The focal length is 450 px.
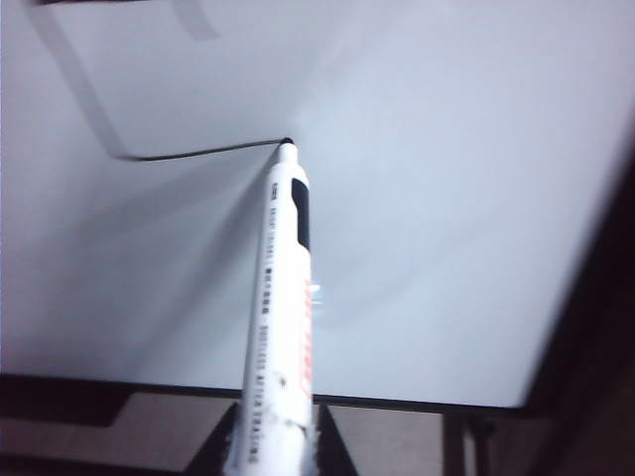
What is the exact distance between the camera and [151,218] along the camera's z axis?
211mm

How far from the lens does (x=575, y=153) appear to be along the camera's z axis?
155 mm

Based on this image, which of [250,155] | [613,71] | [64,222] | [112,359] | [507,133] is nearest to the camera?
[613,71]

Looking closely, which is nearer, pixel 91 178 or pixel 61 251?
pixel 91 178

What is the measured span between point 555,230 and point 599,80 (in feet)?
0.223

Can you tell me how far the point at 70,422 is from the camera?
1.252ft

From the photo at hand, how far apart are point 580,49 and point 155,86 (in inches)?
5.27

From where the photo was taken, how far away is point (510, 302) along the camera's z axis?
0.228 meters

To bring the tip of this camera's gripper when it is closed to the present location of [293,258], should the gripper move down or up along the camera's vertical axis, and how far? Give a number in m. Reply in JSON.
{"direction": "up", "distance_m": 0.031}

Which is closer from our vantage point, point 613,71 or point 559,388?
point 613,71

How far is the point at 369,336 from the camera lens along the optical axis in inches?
10.74

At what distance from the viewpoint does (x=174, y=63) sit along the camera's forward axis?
0.148m

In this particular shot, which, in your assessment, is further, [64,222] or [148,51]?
[64,222]

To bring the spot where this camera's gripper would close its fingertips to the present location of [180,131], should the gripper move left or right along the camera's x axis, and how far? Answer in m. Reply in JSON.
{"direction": "left", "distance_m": 0.045}

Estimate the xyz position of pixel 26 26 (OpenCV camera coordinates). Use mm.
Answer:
(-95, -68, 144)

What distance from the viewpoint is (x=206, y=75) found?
150 mm

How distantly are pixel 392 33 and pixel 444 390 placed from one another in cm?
25.7

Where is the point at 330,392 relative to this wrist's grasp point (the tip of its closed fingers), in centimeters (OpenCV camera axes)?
(1.5, 8.1, 24.8)

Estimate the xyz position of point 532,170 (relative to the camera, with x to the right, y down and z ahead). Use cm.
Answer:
(7.5, -2.4, 16.3)

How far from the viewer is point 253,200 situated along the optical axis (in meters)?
0.194

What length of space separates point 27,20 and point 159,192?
3.03 inches

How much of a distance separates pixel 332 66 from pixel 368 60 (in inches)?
0.45

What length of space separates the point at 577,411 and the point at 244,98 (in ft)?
0.889

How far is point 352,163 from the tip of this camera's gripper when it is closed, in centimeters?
10.1

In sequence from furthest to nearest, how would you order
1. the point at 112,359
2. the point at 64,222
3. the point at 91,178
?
1. the point at 112,359
2. the point at 64,222
3. the point at 91,178

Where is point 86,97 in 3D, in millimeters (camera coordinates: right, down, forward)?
(-85, -50, 163)

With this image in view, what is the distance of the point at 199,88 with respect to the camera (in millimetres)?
154
